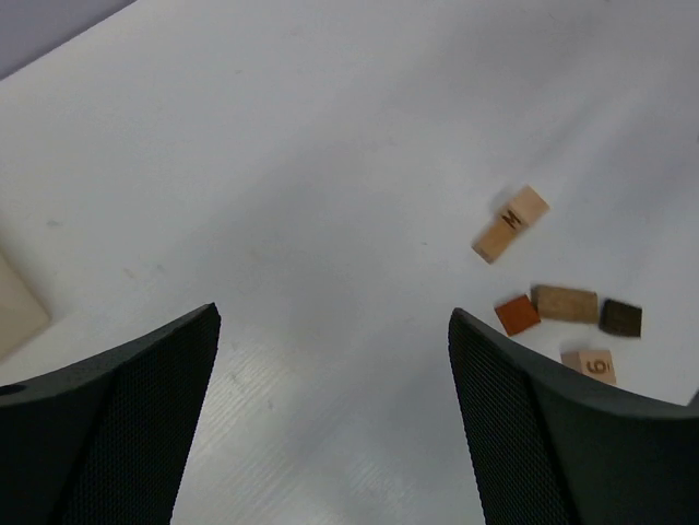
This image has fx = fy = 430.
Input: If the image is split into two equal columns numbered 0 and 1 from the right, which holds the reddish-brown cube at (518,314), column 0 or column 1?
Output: column 0
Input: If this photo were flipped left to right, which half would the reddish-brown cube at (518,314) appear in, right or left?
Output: left
